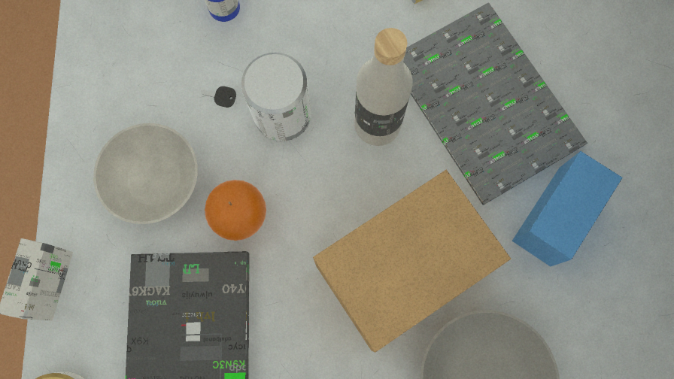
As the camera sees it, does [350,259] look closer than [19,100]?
Yes

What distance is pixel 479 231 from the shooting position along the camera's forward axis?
690 millimetres

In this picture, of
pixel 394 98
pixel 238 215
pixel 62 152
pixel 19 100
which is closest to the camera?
pixel 394 98

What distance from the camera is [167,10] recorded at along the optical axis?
86.0 centimetres

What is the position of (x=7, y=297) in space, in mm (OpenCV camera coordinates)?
(-360, 118, 701)

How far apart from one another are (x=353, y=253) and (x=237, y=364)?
0.20 metres

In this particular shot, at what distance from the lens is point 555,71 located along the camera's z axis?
835mm

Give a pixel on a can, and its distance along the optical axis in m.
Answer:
[277,95], 0.714 m

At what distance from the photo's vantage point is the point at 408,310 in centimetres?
67.2

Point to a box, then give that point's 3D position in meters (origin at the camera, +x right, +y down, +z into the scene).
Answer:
(567, 210), at (0.257, 0.023, 0.718)

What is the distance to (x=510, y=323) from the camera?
73.7 cm

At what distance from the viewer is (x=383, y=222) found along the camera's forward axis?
693 mm

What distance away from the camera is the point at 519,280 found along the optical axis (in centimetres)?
77.6

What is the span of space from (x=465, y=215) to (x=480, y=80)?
0.709 ft

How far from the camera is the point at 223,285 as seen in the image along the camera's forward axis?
0.76 metres

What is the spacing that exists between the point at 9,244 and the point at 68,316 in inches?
34.45

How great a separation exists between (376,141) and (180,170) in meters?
0.25

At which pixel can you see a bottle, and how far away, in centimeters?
(383, 89), 65.6 centimeters

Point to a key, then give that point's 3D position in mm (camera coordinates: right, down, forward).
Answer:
(222,96), at (-148, -120, 828)

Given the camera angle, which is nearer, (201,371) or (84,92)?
(201,371)

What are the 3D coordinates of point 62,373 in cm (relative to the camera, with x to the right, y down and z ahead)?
(-31.1, 20.9, 73.0)
